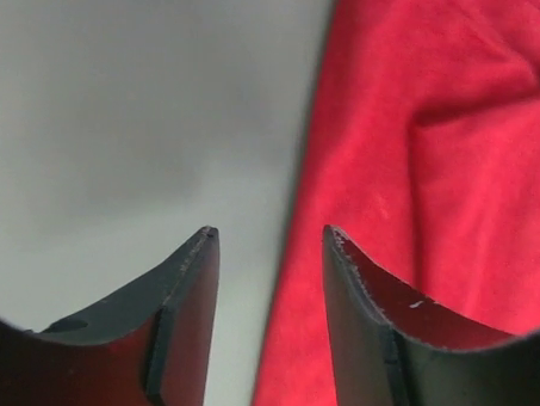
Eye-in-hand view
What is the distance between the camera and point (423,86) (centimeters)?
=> Roughly 17.4 cm
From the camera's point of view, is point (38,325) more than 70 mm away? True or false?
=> True
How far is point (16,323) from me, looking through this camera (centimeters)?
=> Roughly 15.9 cm
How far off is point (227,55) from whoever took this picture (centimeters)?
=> Roughly 15.1 cm
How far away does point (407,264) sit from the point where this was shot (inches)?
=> Roughly 8.3 in
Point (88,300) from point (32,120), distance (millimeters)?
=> Roughly 67 mm
